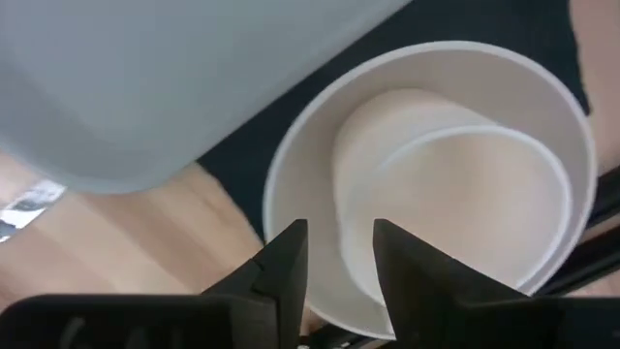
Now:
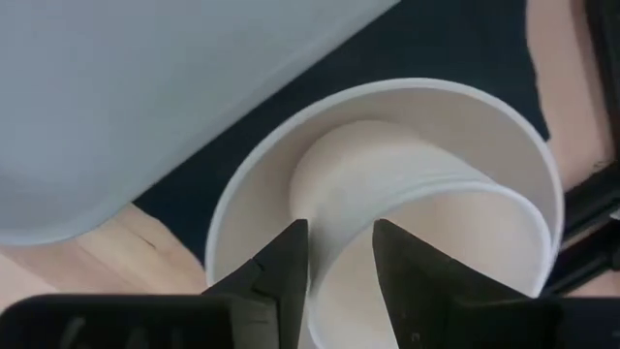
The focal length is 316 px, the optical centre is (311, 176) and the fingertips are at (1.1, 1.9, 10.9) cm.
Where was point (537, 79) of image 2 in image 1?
[579, 50]
